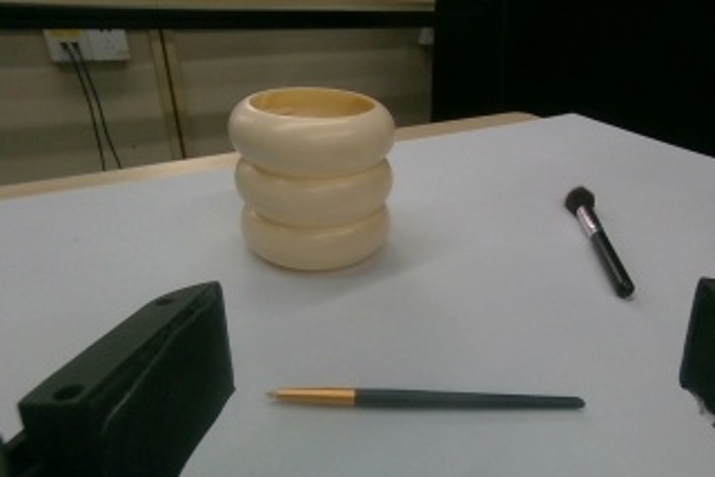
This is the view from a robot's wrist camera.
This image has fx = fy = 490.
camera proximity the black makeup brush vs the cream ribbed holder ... the cream ribbed holder
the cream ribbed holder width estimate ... 10 cm
